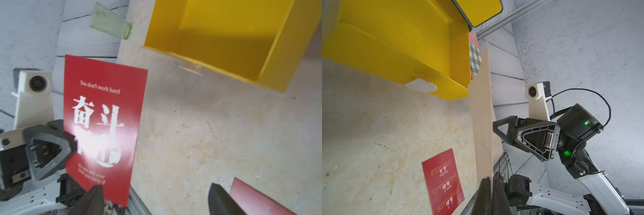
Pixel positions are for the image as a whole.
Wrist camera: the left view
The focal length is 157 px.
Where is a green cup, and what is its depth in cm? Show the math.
Position in the image: (110, 21)
Endpoints: (106, 33), (115, 13)
Span in pixels = sqrt((115 - 106)**2 + (33 - 13)**2) = 22 px
Actual span ~ 7.6 cm
Depth = focal length * actual span / span in pixels = 157 * 7.6 / 22 = 54.2 cm
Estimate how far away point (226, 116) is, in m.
0.25
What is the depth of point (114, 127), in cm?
15.8
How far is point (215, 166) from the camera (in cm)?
25.2
